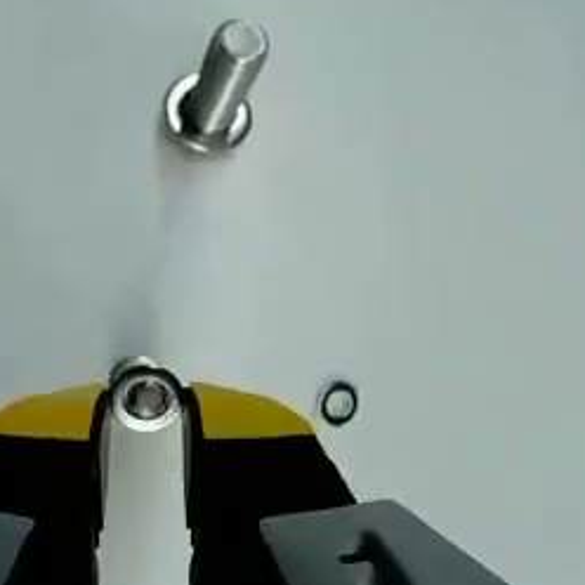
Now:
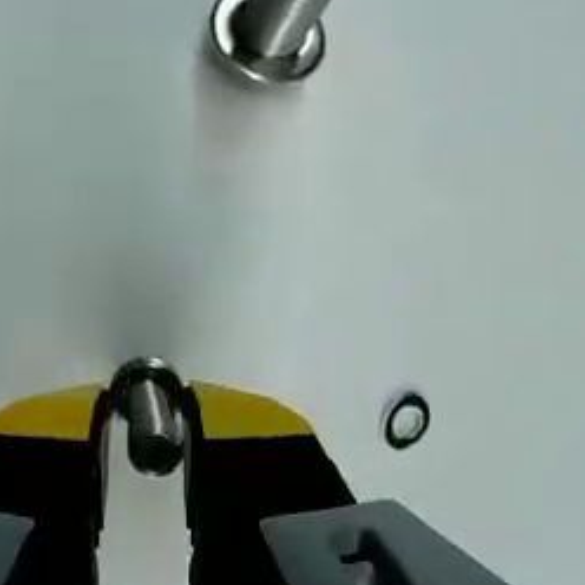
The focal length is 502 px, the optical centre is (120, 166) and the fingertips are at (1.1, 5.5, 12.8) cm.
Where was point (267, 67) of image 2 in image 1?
[208, 139]
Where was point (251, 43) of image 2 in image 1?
[194, 122]
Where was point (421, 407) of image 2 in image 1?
[349, 392]
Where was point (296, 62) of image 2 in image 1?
[228, 135]
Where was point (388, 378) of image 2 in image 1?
[323, 370]
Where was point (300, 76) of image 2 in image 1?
[234, 144]
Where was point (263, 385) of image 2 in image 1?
[249, 383]
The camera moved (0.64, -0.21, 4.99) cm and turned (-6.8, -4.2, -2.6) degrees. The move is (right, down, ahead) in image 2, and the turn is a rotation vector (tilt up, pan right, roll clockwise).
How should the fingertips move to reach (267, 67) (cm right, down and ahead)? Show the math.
Match in image 1: (208, 139)
Lens distortion: too large to triangulate
Depth ≈ 14.3 cm
Right of the camera ≈ 4.4 cm
Down from the camera ≈ -3.0 cm
Offset = (right, down, depth) - fingertips = (4.4, -3.0, 14.3) - (1.1, 5.5, 12.8) = (3.3, -8.5, 1.5) cm
Is that point where the fingertips would close? no
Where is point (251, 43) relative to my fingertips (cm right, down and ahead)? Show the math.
Match in image 1: (194, 122)
Lens distortion: too large to triangulate
Depth ≈ 14.3 cm
Right of the camera ≈ 3.9 cm
Down from the camera ≈ -3.7 cm
Offset = (right, down, depth) - fingertips = (3.9, -3.7, 14.3) - (1.1, 5.5, 12.8) = (2.8, -9.2, 1.5) cm
Is that point where the fingertips would close? no
